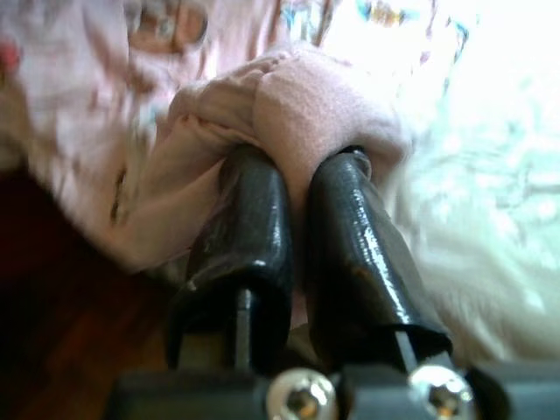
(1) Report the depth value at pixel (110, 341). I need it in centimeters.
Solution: 82.2 cm
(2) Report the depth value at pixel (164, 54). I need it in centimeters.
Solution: 55.6 cm
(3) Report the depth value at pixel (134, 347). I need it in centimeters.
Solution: 81.6 cm
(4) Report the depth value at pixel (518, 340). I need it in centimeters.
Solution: 35.8 cm
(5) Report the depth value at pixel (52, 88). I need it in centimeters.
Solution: 50.9 cm
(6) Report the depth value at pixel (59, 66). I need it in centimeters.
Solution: 51.7 cm
